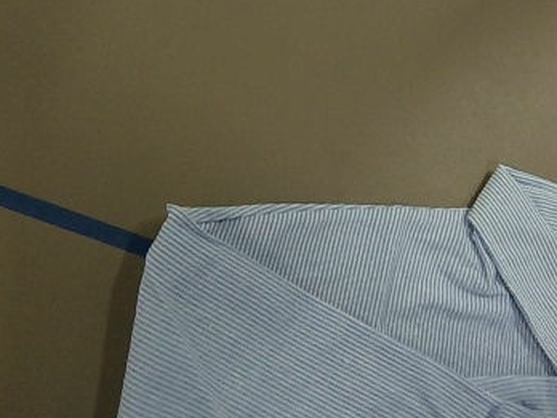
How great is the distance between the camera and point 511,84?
473 millimetres

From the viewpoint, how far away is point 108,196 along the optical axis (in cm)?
40.1

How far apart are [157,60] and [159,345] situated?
15.8 cm

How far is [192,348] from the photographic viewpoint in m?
0.386

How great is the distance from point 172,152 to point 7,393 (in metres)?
0.143

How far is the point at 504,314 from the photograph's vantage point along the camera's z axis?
434 millimetres

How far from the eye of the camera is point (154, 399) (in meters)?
0.377

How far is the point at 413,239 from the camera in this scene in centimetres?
43.1

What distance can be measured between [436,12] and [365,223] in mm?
154

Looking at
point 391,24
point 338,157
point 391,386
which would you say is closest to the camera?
point 391,386

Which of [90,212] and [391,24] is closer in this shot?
[90,212]

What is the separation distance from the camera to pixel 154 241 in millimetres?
395

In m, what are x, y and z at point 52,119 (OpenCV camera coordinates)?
(-0.121, -0.048, 0.404)

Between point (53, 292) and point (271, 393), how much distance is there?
0.397ft

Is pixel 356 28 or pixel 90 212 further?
pixel 356 28

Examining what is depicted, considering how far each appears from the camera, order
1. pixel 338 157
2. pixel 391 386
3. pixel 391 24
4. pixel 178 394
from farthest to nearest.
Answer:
pixel 391 24 > pixel 338 157 > pixel 391 386 > pixel 178 394

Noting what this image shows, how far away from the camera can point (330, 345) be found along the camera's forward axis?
404 mm

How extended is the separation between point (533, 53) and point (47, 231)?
12.73 inches

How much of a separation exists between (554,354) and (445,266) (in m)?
0.081

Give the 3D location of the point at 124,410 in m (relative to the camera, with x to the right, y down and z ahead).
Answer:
(-0.074, 0.096, 0.372)

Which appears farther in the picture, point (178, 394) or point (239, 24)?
point (239, 24)

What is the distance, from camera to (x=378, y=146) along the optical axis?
1.451ft

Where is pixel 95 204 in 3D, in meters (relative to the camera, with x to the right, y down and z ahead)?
(-0.096, -0.003, 0.399)
